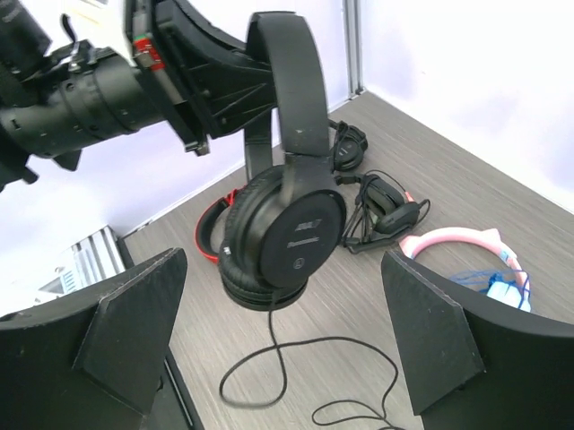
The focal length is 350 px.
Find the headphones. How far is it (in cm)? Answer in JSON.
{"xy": [288, 215], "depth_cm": 17.2}
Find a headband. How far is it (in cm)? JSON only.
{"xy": [487, 239], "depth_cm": 58.5}
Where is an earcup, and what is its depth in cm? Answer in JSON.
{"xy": [244, 290], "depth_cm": 23.3}
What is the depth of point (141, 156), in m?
0.751
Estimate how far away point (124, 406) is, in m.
0.095
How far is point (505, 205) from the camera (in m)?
0.643
